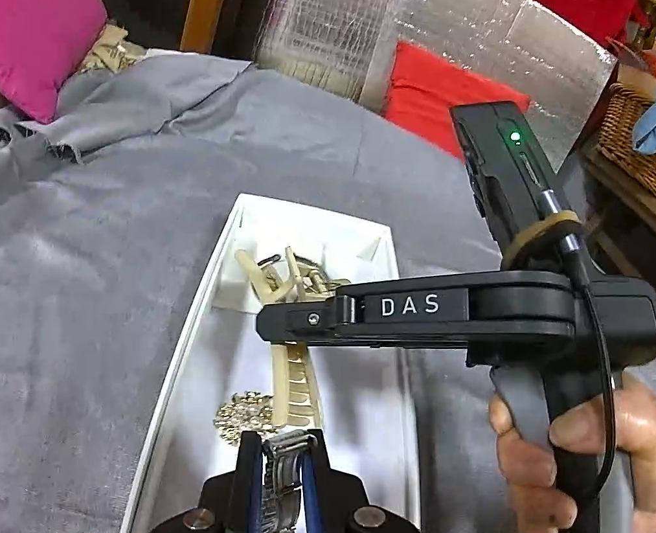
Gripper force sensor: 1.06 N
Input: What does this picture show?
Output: It shows a hand-held black gripper device over a white tray of hair and jewellery items on a grey cloth.
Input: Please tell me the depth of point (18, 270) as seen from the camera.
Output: 0.246 m
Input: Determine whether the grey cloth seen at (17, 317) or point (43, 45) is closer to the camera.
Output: the grey cloth seen at (17, 317)
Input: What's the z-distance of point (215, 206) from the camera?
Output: 0.387 m
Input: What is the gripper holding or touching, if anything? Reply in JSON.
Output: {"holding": "silver metal band, like a watch strap or bracelet"}
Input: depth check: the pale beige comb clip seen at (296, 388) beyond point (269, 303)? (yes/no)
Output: no
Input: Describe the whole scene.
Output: A white tray holding a pale beige hair clip and a sparkly gold-toned ornament sits on a grey cloth. A hand grips a black device marked DAS, and black gripper jaws at the bottom hold a silver metal band. Red and pink cushions, a shiny silver sheet and a wicker basket are around the edges.
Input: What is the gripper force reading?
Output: The gripper force reading is 1.06 N.
